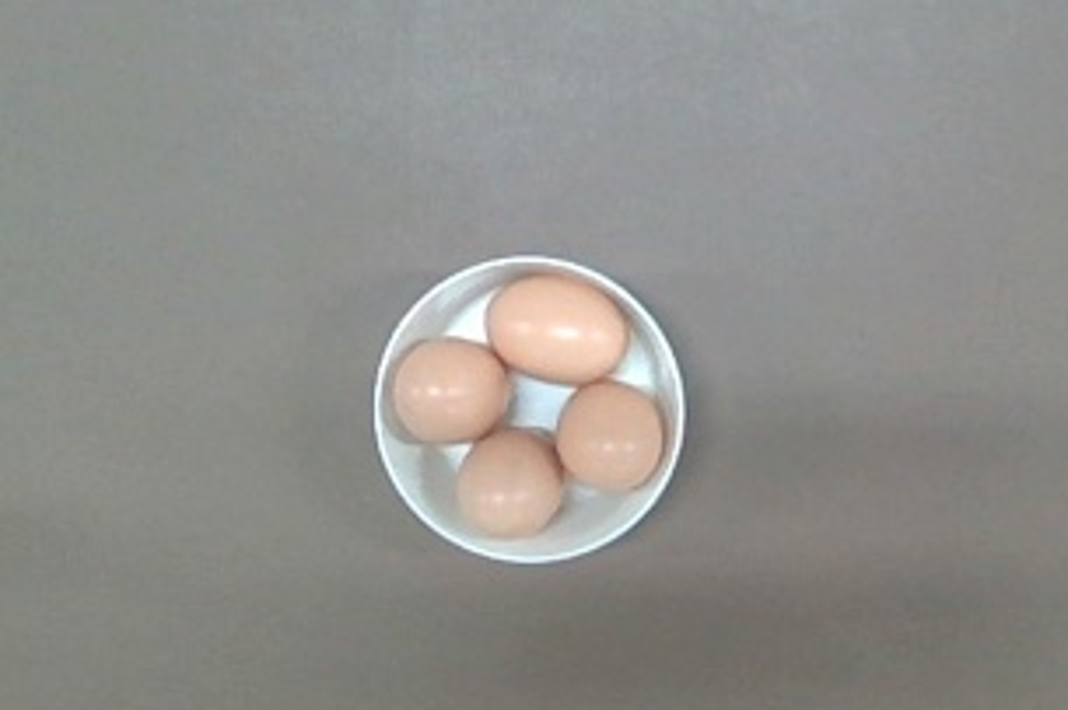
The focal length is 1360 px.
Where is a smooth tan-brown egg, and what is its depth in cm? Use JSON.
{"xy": [449, 382], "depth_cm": 51.7}
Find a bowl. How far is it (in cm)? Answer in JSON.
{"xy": [597, 519], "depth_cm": 53.7}
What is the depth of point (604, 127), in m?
0.556
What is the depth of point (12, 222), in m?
0.560
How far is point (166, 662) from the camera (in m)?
0.581
